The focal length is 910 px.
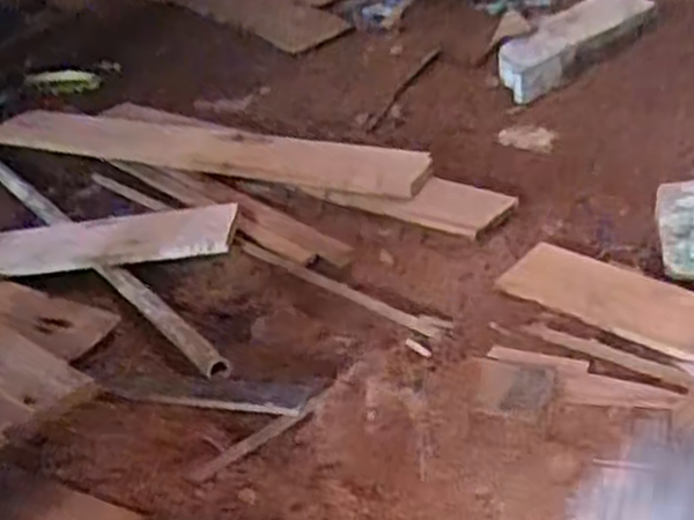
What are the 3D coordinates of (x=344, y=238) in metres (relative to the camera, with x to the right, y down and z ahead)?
(-0.004, -0.027, 1.168)

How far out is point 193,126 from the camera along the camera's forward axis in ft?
4.99

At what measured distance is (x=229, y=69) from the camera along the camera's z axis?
189.8 cm

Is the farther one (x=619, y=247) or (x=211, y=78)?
(x=211, y=78)

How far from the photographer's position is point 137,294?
1.12 m

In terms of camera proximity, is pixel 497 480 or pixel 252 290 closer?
pixel 497 480

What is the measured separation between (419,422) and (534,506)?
159 mm

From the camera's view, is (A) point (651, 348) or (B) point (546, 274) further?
(B) point (546, 274)

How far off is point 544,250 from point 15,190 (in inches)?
33.41

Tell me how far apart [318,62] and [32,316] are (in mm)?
871

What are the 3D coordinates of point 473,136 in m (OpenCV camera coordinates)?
(0.198, -0.192, 1.421)

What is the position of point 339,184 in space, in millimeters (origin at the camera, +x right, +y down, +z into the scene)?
(-10, -105, 1269)

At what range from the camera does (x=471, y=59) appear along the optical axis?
1578 millimetres

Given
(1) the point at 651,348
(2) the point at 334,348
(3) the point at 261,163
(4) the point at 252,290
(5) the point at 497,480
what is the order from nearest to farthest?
(5) the point at 497,480 < (1) the point at 651,348 < (2) the point at 334,348 < (4) the point at 252,290 < (3) the point at 261,163

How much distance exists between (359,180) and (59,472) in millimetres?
562

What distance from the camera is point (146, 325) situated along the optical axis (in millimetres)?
1077

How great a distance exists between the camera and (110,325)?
42.50 inches

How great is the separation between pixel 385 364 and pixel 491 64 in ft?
2.36

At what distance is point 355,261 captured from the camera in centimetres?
113.0

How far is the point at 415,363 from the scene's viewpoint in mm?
980

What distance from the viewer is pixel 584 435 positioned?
847mm

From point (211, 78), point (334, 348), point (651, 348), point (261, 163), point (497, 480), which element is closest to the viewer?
point (497, 480)

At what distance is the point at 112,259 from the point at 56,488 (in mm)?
377
